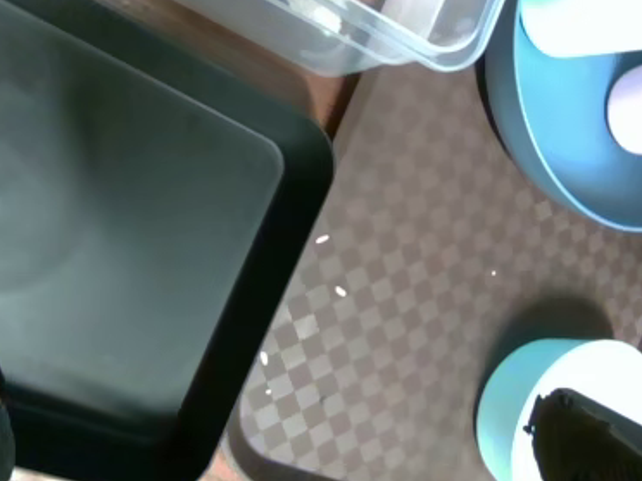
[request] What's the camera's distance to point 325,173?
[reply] 27.3 centimeters
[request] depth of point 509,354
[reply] 37.2 centimeters
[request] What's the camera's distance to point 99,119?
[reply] 25.3 centimeters
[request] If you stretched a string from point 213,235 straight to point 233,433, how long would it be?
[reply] 10.5 centimeters
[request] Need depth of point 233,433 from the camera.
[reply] 29.3 centimeters
